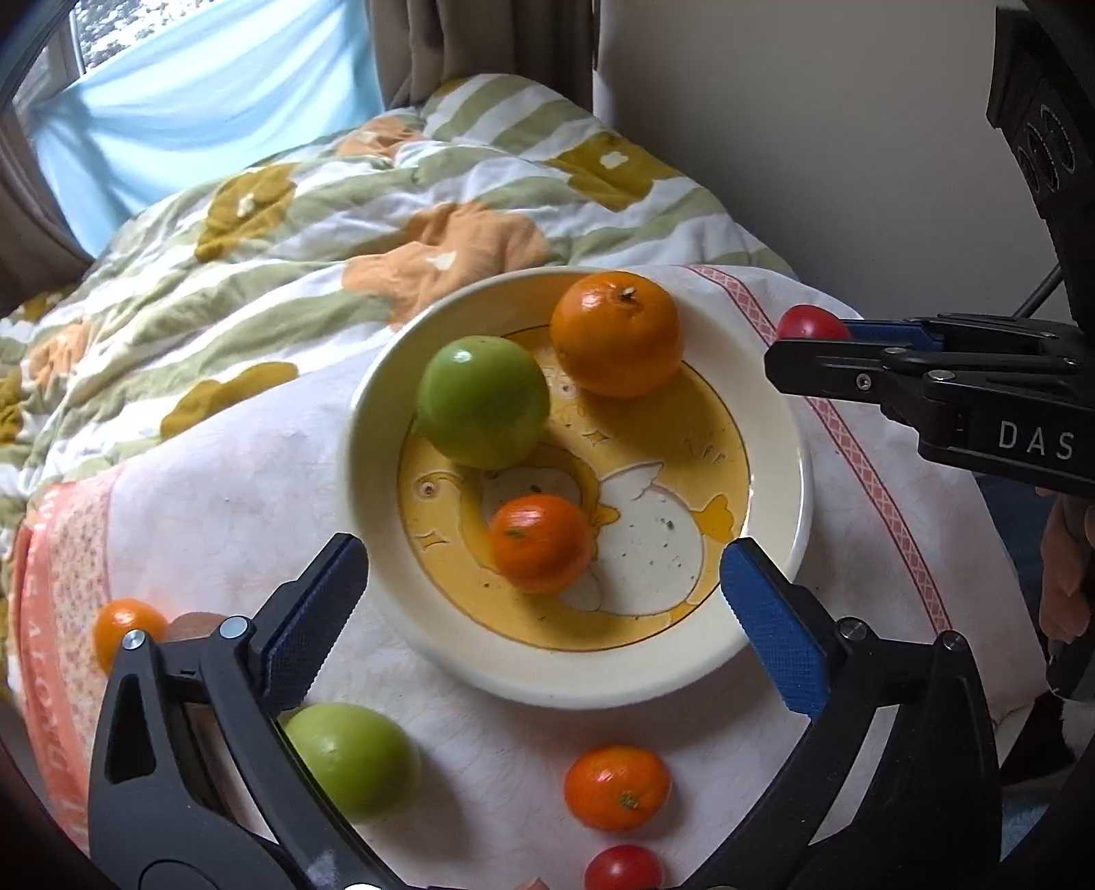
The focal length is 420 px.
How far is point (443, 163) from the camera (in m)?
0.58
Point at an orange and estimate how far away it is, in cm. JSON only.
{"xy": [617, 338], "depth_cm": 16.5}
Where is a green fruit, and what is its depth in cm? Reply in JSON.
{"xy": [484, 403], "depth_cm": 15.0}
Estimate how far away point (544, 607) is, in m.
0.15
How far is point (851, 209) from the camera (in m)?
0.51
